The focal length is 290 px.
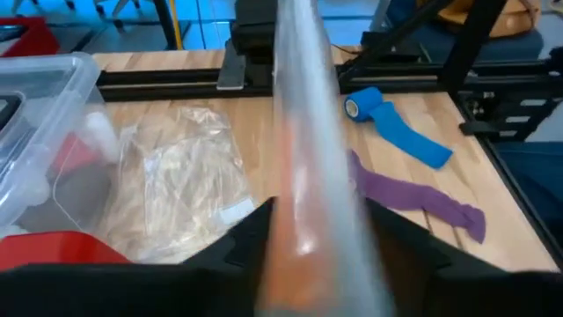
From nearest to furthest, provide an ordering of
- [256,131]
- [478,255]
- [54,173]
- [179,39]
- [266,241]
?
[266,241] < [54,173] < [478,255] < [256,131] < [179,39]

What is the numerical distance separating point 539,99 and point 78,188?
0.81m

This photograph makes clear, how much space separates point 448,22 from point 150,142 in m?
1.15

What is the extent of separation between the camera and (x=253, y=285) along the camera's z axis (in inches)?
2.55

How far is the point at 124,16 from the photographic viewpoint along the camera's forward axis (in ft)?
8.21

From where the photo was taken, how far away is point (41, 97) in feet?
1.04

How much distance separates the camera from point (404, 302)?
0.07 metres

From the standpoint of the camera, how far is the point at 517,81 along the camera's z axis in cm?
54.5

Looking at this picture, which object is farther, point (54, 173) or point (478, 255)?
point (478, 255)

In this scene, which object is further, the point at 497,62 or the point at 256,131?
the point at 497,62

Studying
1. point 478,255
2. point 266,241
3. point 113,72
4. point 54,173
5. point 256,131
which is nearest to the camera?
point 266,241

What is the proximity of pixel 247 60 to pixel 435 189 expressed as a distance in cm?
37.2

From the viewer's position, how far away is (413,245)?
66mm

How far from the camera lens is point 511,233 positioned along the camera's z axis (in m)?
0.37

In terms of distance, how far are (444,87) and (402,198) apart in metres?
0.29

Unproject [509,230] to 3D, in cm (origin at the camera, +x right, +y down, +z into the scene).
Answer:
(29.7, 9.0, 37.0)

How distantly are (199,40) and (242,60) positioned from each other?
196.3 centimetres

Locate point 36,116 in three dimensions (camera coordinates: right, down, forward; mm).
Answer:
(-261, -47, 297)

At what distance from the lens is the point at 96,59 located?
0.65 meters

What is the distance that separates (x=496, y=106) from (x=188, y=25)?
98.89 inches

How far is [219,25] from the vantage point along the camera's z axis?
2463 millimetres

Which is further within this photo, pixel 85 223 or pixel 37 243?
pixel 85 223

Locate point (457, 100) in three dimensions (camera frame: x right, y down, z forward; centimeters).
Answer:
(33.5, -11.7, 54.4)
